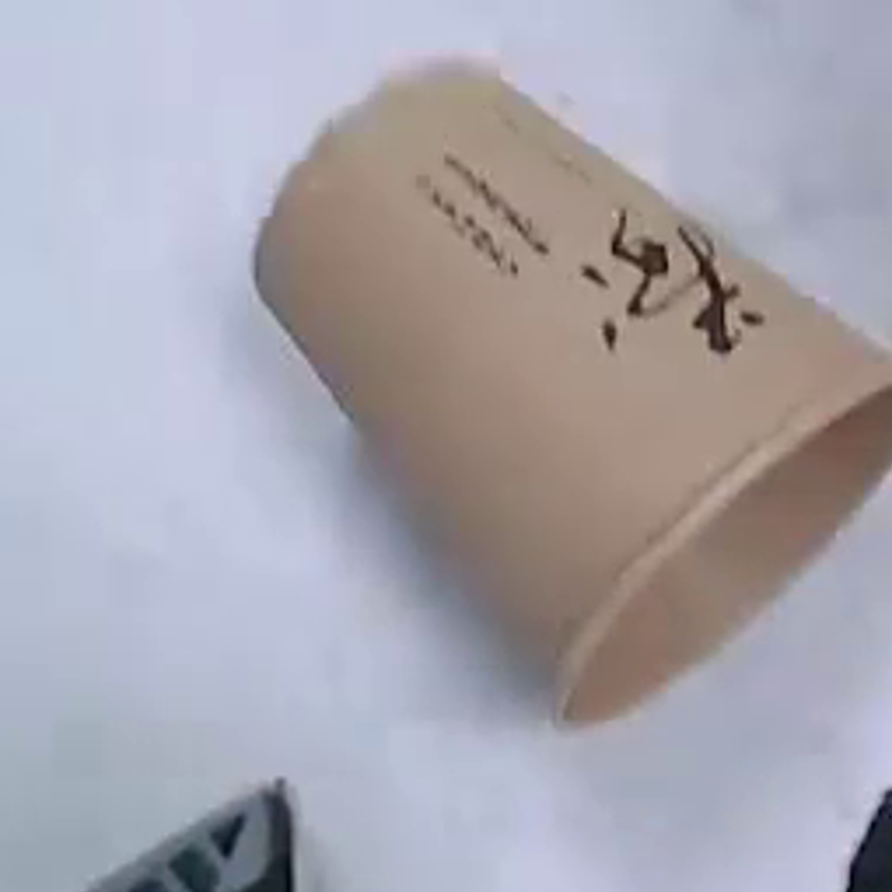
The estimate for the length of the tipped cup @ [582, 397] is ten centimetres.
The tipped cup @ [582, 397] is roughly six centimetres across.
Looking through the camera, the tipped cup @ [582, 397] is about twenty-one centimetres away.
